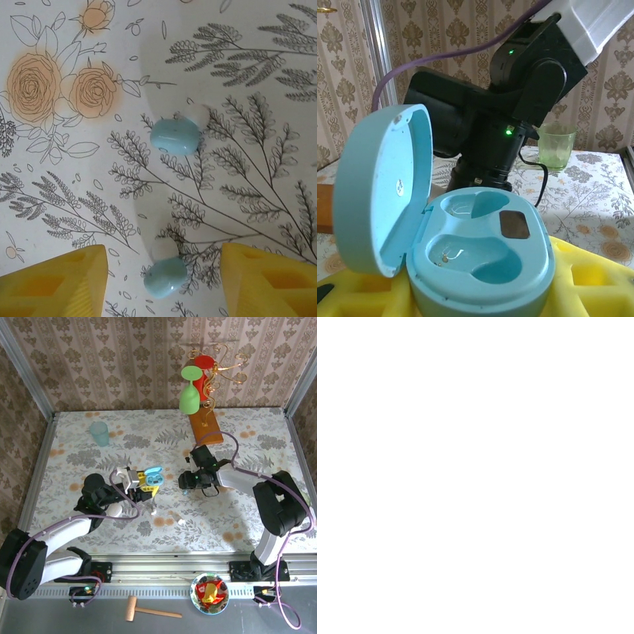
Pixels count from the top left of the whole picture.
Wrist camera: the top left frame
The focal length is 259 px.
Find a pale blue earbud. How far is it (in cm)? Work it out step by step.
Position in the image: (166, 275)
Endpoints: (152, 265), (186, 274)
Span in pixels = √((186 − 152)² + (274 − 265)²) = 35 px
Real span ≈ 1.6 cm
Depth = focal length × real span / span in pixels = 259 × 1.6 / 35 = 11.8 cm
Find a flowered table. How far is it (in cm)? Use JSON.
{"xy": [265, 165], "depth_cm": 10.9}
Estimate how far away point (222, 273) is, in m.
0.091
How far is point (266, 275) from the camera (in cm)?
7.0
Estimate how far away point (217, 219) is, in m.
0.117
